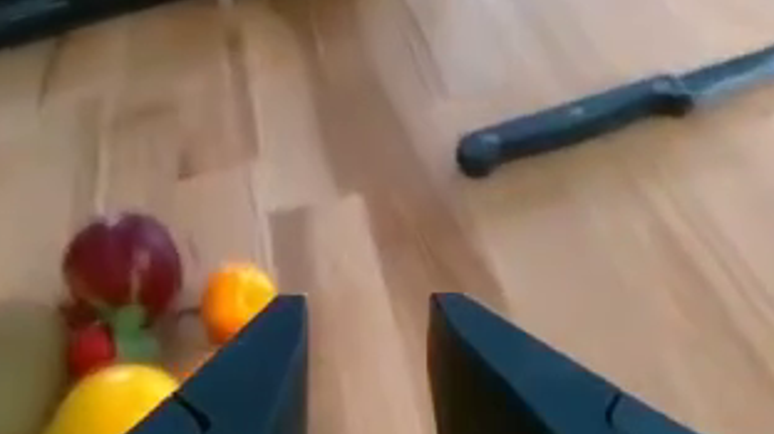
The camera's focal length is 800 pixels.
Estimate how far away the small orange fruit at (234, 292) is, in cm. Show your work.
Physical size ~ 2.9 cm
Edge pixels: (206, 321), (259, 268)
Size in the image = sqrt((259 - 206)**2 + (321 - 268)**2) = 75 px
Distance from the camera = focal length * physical size / size in the image = 800 * 2.9 / 75 = 30.9 cm
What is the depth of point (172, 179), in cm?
40.8
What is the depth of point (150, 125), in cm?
44.5
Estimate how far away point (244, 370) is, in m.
0.079
